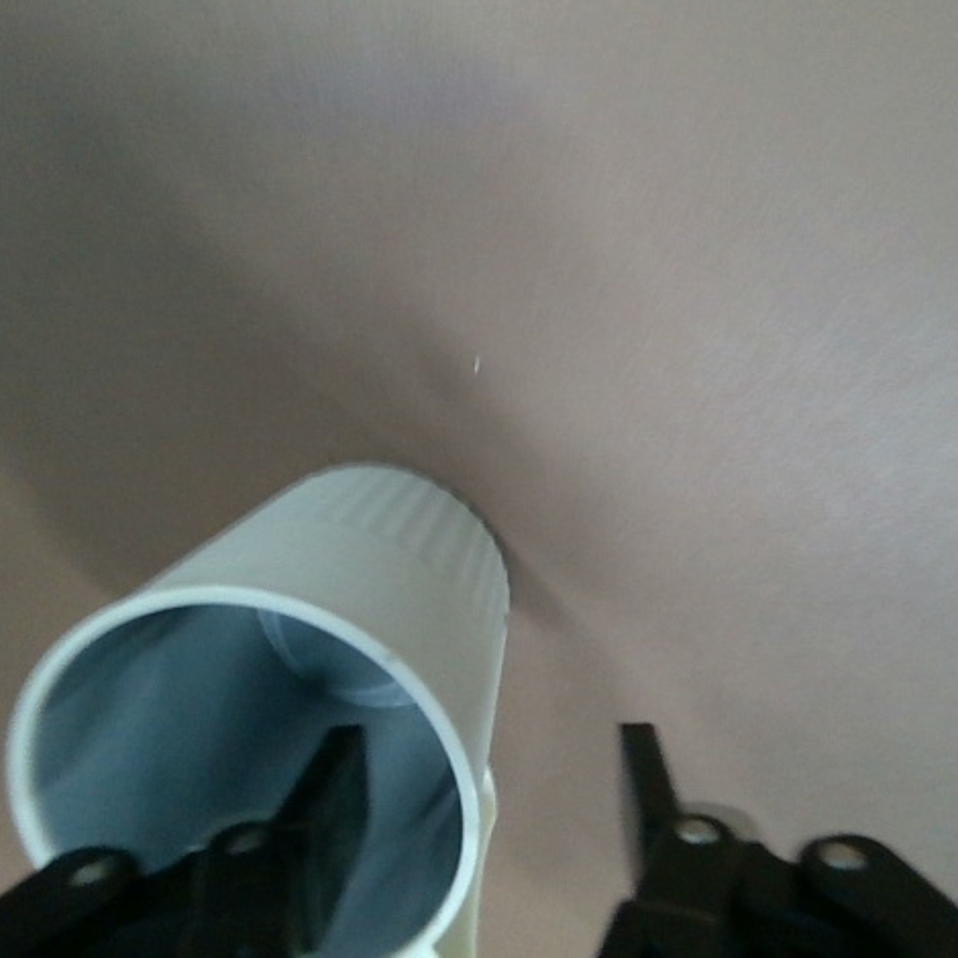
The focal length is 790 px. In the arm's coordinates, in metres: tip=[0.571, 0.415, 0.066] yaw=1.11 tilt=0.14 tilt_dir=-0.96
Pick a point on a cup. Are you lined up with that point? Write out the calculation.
Cup: at (327, 614)
Spot straight below the gripper: (493, 759)
Offset right in the image ≈ -0.025 m
Offset up in the image ≈ 0.042 m
Image right, in the arm's axes = (cos(yaw), sin(yaw)) = (cos(1.11), sin(1.11)) = (0.445, 0.896)
Image up, in the arm's axes = (-sin(yaw), cos(yaw)) = (-0.896, 0.445)
Move = offset right × image right + offset up × image up = -0.025 × (0.445, 0.896) + 0.042 × (-0.896, 0.445) = (-0.049, -0.004) m
Goal = tip + move = (0.571, 0.415) + (-0.049, -0.004) = (0.522, 0.411) m
Distance to move = √((-0.049)² + (-0.004)²) = 0.049 m
Lined up (within 0.02 m)? 0.049 ≥ 0.02, so no
